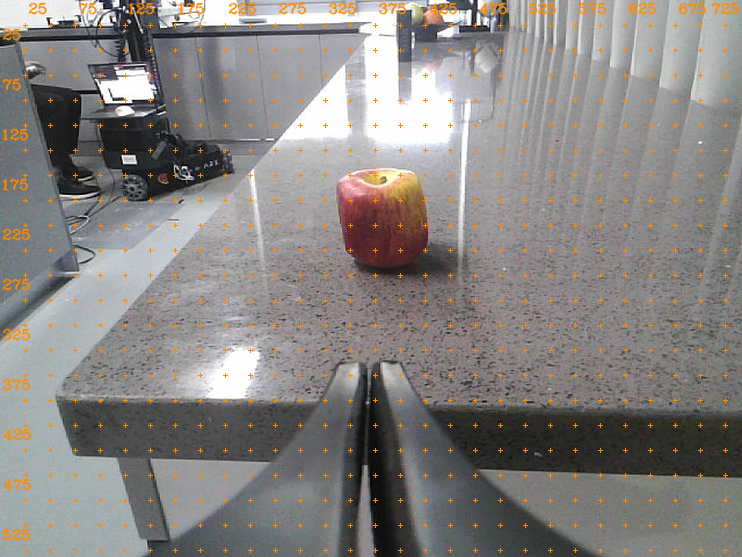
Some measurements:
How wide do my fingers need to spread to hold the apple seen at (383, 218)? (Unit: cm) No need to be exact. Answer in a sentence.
A grasp on the apple seen at (383, 218) requires a jaw opening of about 6 centimetres.
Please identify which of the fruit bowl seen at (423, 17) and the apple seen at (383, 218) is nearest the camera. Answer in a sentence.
Between the fruit bowl seen at (423, 17) and the apple seen at (383, 218), the one more in the foreground is the apple.
